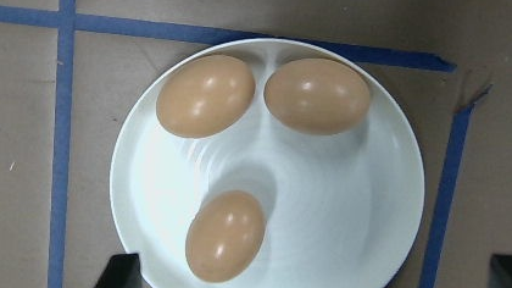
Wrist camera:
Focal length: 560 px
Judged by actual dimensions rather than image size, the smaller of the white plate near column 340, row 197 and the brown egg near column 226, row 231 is the brown egg.
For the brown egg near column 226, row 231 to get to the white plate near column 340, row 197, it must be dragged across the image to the right.
